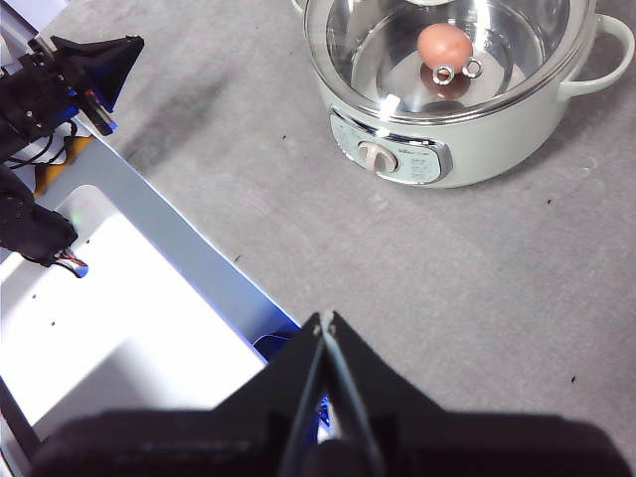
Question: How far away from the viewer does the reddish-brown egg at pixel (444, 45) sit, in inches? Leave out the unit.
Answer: 16.5

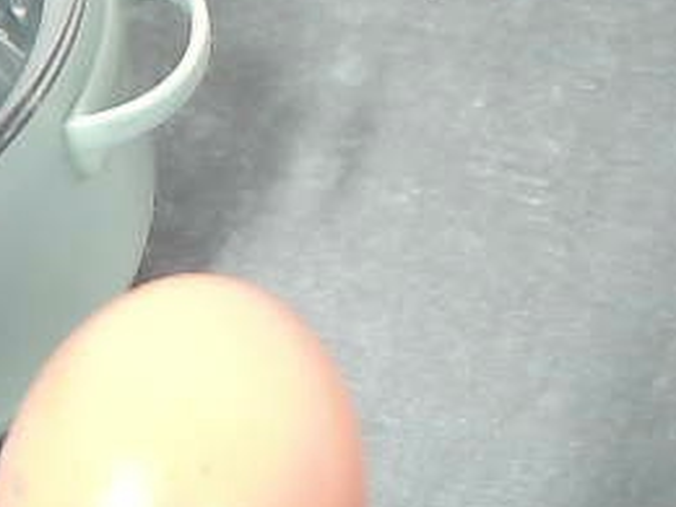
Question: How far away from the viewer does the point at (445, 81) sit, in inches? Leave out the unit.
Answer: 20.1

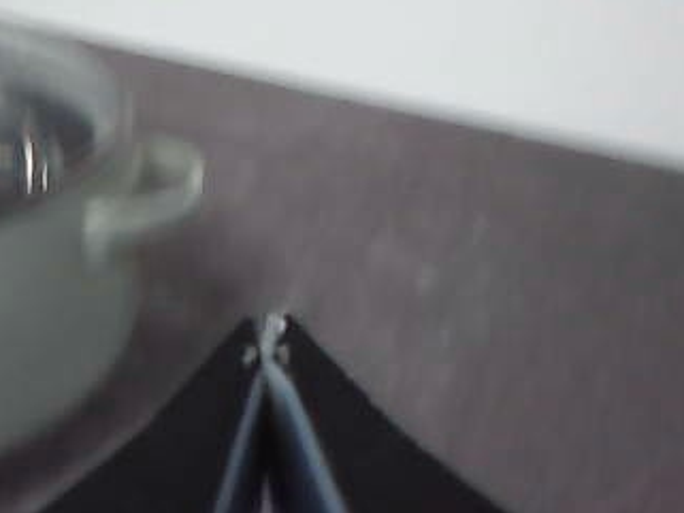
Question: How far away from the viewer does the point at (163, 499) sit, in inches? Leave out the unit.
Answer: 3.3

